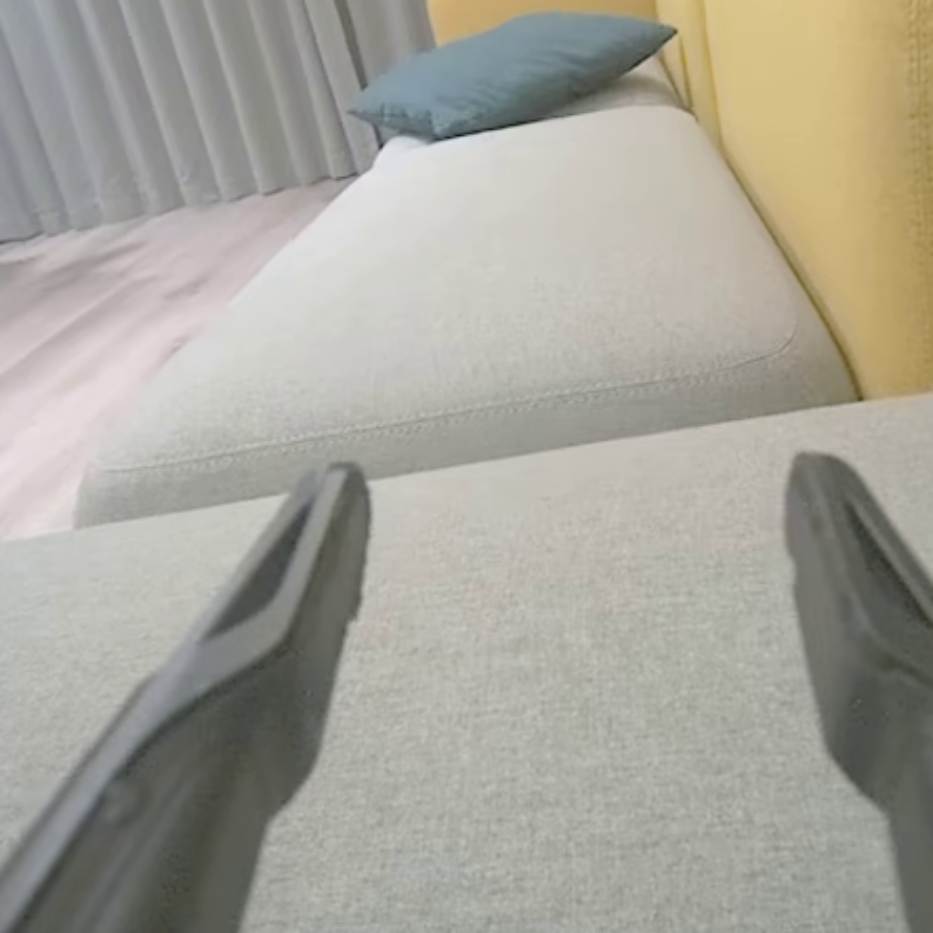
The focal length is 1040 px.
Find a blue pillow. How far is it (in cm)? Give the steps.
Position in the image: (490, 80)
Endpoints: (374, 125), (647, 21)
Span in the image = sqrt((647 - 374)^2 + (125 - 21)^2) = 292 px
True span ≈ 51.4 cm
Depth = focal length * true span / span in the image = 1040 * 51.4 / 292 = 183.1 cm
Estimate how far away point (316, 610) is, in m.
0.09
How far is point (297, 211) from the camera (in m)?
3.44
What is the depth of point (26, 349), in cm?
242.6
